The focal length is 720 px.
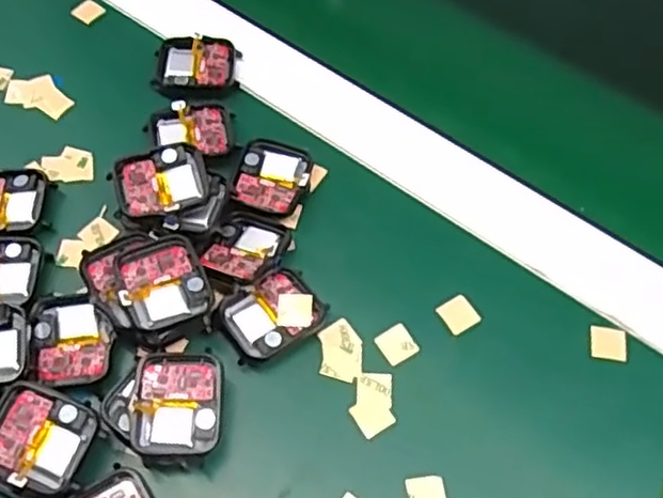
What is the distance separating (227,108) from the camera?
1.267 feet

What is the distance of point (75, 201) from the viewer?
0.364 metres

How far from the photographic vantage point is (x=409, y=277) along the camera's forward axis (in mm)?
351

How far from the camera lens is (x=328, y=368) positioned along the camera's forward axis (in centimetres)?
32.5

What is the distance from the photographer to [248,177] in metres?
0.364

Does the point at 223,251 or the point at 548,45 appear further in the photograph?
the point at 548,45

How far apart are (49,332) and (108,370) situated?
3.4 centimetres

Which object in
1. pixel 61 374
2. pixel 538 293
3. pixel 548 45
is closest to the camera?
pixel 61 374

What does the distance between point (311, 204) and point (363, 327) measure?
0.235ft

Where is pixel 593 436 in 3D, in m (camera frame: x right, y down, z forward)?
(0.113, 0.081, 0.319)

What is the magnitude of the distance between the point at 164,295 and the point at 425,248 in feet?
0.428

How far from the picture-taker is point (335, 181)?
1.228ft

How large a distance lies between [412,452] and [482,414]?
0.119 feet

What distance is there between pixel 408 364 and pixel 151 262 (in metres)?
0.125

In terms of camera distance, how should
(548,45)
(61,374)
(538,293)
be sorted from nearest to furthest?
(61,374) → (538,293) → (548,45)

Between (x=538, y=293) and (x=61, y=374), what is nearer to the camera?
(x=61, y=374)

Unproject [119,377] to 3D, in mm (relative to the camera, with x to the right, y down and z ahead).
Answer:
(-93, 56, 309)

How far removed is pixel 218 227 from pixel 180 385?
0.263ft

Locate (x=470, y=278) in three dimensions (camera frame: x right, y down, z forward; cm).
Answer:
(6.7, 1.4, 35.0)

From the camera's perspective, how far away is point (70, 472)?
0.282 meters

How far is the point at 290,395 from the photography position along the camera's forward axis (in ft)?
1.045

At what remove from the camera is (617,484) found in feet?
1.011

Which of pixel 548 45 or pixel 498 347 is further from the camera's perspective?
pixel 548 45
